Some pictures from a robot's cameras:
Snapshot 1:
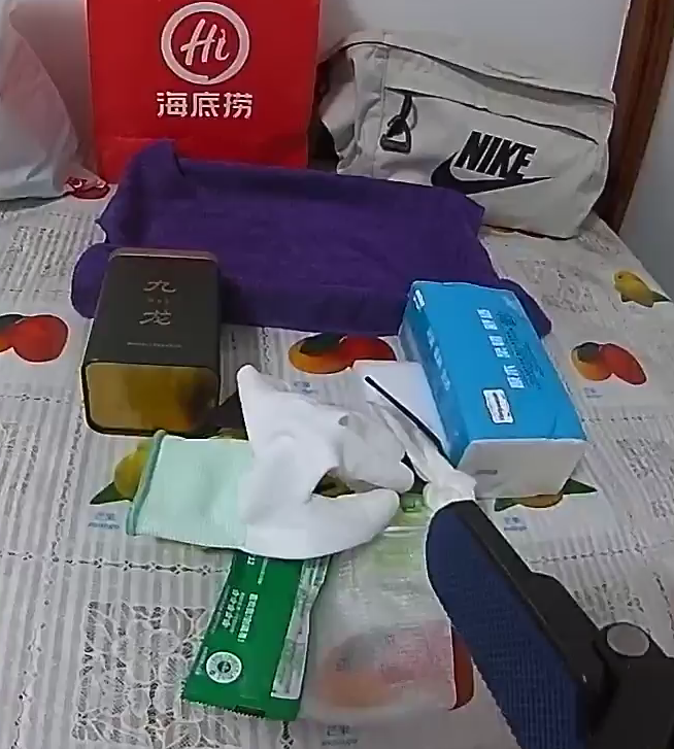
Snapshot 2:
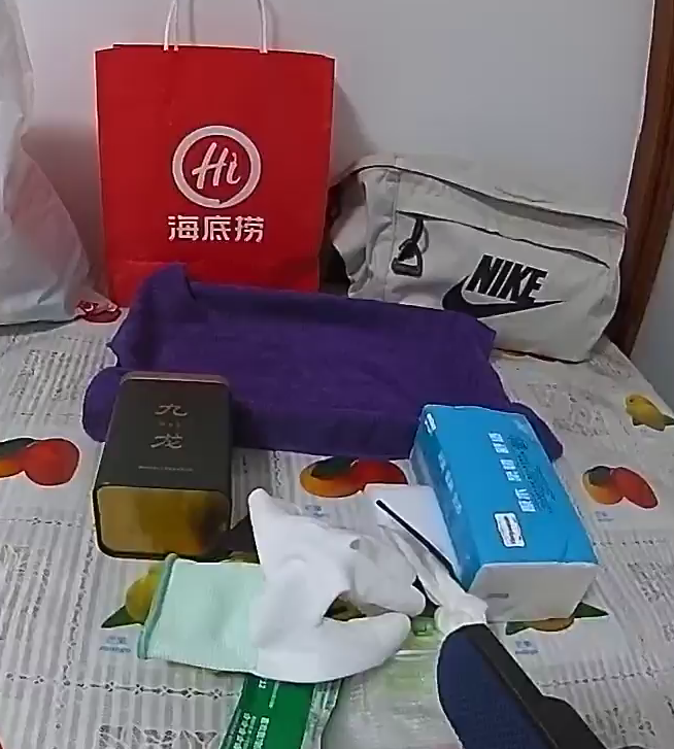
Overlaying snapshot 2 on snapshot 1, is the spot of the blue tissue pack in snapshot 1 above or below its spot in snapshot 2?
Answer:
above
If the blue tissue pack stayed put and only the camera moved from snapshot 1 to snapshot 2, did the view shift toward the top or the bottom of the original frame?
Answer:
the top
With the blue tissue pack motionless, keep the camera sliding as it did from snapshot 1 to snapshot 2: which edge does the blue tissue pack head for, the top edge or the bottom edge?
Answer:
the bottom edge
